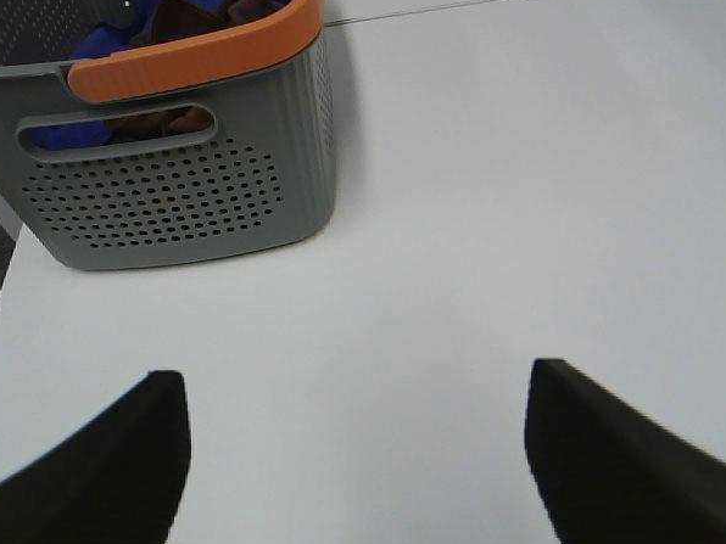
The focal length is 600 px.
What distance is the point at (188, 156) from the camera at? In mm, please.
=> 384 millimeters or so.
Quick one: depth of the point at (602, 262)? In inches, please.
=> Approximately 17.6 inches.
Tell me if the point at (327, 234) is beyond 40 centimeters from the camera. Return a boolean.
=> True
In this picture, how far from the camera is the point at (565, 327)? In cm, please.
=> Its depth is about 41.5 centimeters.
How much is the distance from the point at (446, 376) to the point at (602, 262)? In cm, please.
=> It comes to 14.9 centimeters.
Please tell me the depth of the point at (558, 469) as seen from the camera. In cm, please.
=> That's 10.8 centimeters.
